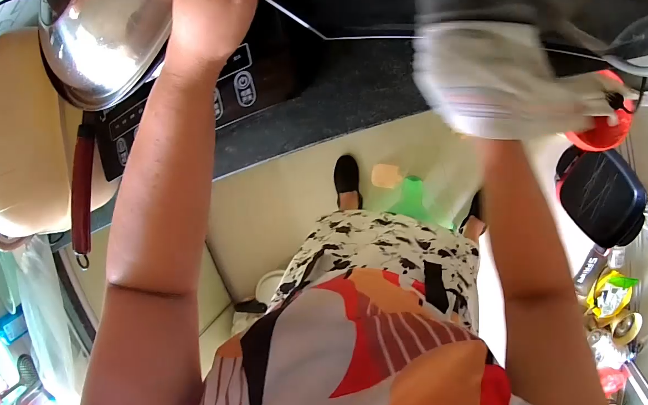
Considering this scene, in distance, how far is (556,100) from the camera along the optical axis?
303 millimetres

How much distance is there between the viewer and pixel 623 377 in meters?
1.004

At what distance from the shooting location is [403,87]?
38.6cm

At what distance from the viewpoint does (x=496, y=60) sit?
244mm

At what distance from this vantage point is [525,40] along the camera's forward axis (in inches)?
9.21

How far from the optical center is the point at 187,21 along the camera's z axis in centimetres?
16.1

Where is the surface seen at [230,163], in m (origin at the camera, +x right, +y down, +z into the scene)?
(-0.137, -0.056, 0.481)

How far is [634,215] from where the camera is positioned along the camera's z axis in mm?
899

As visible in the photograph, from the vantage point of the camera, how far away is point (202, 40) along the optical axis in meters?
0.171

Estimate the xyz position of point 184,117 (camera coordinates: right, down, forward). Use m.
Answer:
(-0.090, -0.052, 0.198)

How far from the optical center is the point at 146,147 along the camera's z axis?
0.678ft
